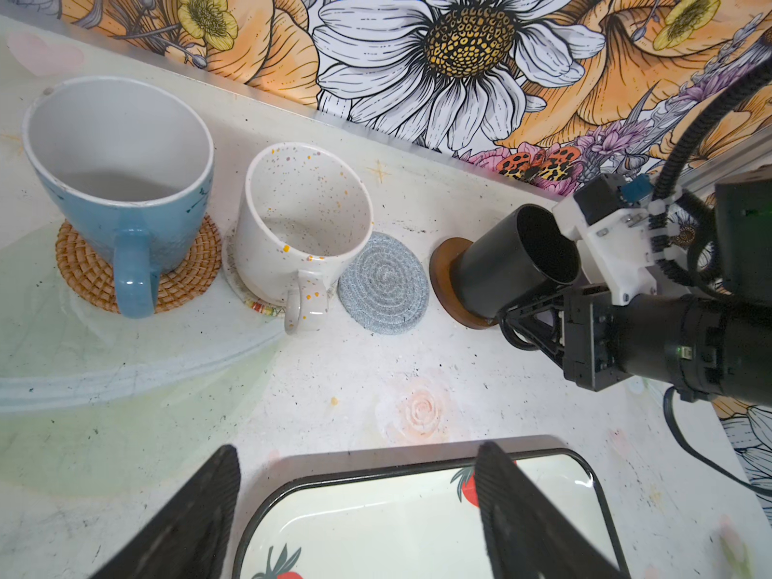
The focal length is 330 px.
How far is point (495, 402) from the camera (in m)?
0.34
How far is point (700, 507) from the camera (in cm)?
41.1
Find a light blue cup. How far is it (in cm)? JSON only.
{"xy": [118, 145], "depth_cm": 20.3}
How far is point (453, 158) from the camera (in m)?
0.53
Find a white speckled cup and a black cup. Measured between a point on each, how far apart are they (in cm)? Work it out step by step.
White speckled cup: at (305, 203), depth ≈ 28.3 cm
Black cup: at (521, 262), depth ≈ 29.4 cm
Gap in the image plane ≈ 19.9 cm
Depth gap = 29.4 - 28.3 = 1.1 cm
Straight-line distance = √(gap in the image plane² + depth gap²) = √(19.9² + 1.1²) = 19.9 cm
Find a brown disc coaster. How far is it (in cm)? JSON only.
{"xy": [453, 246], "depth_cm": 39.9}
